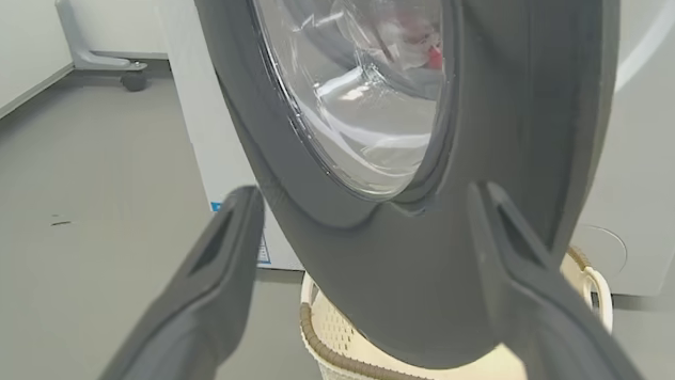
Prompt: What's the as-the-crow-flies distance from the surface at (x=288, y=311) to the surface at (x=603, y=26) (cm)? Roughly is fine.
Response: Looks like 63 centimetres.

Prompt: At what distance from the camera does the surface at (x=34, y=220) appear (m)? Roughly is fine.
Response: Looks like 0.92 metres.

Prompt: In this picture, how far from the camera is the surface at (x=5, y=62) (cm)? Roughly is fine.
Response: 114 centimetres.

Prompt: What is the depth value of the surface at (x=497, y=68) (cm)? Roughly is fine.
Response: I'd estimate 15 centimetres.

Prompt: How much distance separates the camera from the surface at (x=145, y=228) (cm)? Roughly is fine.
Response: The camera is 88 centimetres from the surface at (x=145, y=228).

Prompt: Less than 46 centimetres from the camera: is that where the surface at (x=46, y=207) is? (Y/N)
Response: N

